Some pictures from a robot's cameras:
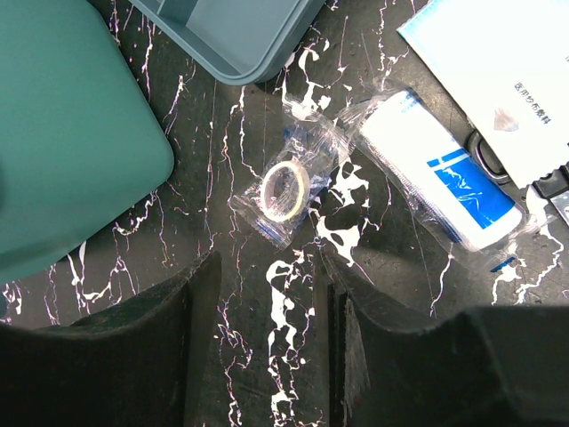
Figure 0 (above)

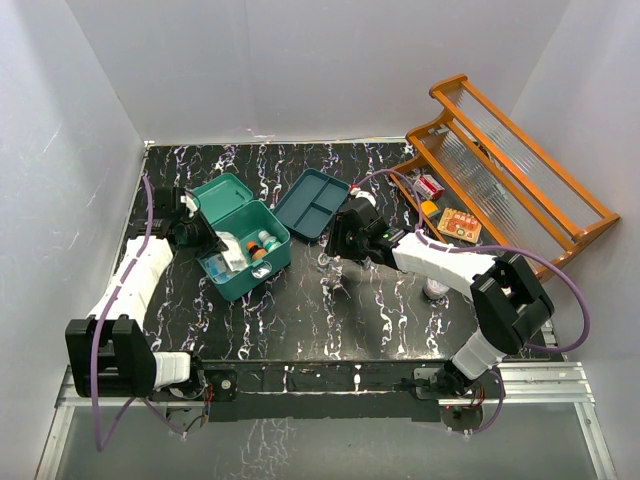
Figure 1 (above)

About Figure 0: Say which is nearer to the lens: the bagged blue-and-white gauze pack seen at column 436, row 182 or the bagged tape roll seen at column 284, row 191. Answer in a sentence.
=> Pretty sure it's the bagged blue-and-white gauze pack.
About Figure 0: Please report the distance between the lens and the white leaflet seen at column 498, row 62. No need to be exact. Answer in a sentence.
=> I'd say 159 mm.
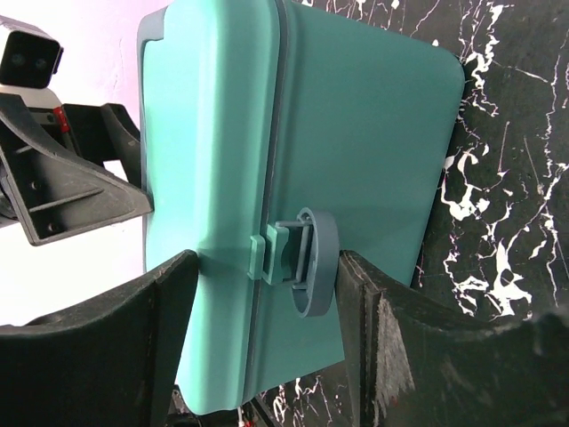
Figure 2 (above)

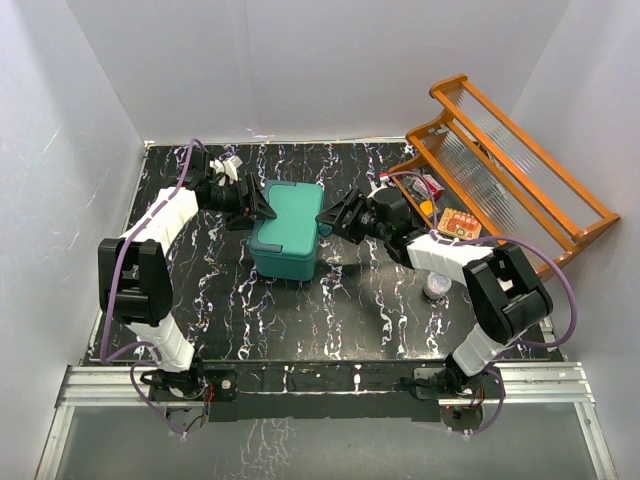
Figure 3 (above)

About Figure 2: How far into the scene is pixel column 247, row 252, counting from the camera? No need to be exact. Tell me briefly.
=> 155 mm or so.
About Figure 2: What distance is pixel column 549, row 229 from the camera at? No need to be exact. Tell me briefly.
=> Looks like 169 mm.
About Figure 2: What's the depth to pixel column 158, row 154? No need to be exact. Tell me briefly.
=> Depth: 205 mm.
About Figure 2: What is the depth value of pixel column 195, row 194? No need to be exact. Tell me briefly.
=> Maybe 147 mm.
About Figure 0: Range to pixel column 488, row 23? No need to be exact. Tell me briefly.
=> About 158 mm from the camera.
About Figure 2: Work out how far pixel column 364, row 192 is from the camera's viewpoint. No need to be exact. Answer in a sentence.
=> I'd estimate 182 mm.
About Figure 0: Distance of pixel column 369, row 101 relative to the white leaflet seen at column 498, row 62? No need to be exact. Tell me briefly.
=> 60 mm or so.
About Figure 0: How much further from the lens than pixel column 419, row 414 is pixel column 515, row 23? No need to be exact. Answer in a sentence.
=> It's 105 mm deeper.
